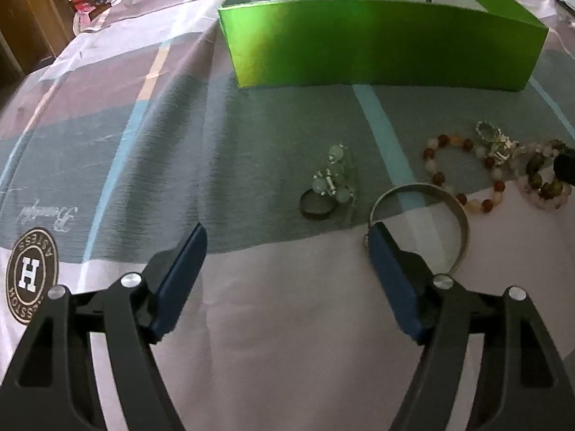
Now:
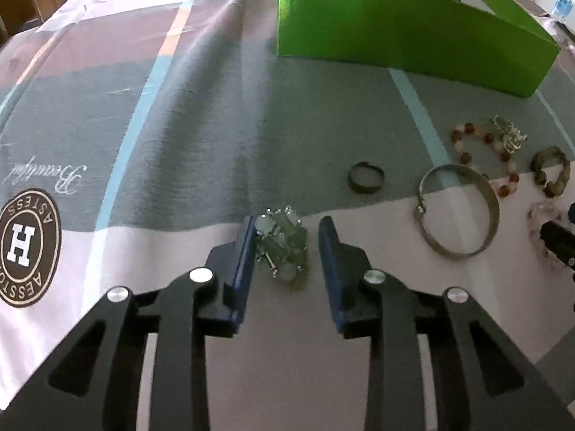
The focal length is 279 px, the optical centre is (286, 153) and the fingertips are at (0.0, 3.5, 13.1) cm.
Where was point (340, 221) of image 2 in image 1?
[281, 252]
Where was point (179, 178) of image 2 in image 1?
[146, 216]
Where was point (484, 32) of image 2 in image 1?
[459, 29]
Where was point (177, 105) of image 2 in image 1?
[143, 151]
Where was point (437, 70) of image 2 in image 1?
[410, 78]
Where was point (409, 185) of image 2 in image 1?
[362, 210]
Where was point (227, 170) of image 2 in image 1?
[183, 208]
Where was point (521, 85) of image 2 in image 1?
[510, 78]
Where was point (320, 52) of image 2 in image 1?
[278, 79]
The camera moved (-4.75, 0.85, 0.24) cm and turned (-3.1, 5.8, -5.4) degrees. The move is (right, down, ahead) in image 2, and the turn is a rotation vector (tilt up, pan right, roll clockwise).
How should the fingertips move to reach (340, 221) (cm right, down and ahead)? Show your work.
Same point in image 1: (281, 252)
Lens distortion: small
With the camera's turn undone = (281, 252) rotated by (3.1, -5.8, 5.4) degrees = (244, 234)
Shift in x = 244 - 340 = -96 px
Pixels from centre = 244 - 286 = -42 px
Depth = (focal length · move right - pixels from centre · move ahead) / shift = (279 · (-4.75) - (-42) · 0.24) / (-96) = (-1325.25 - (-10.08)) / (-96) = -1315.17 / (-96) = 13.7 cm
Right of the camera ≈ 2.8 cm
Down from the camera ≈ 3.5 cm
Offset = (right, down, depth) - fingertips = (2.8, 3.5, 13.7) - (0.0, 3.5, 13.1) = (2.8, 0.0, 0.6) cm
Is that point where the fingertips would close? maybe
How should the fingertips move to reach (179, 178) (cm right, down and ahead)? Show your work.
Same point in image 1: (146, 216)
Lens distortion: too large to triangulate
Depth ≈ 14.3 cm
Right of the camera ≈ -5.8 cm
Down from the camera ≈ 1.3 cm
Offset = (right, down, depth) - fingertips = (-5.8, 1.3, 14.3) - (0.0, 3.5, 13.1) = (-5.8, -2.2, 1.2) cm
Is that point where the fingertips would close? no
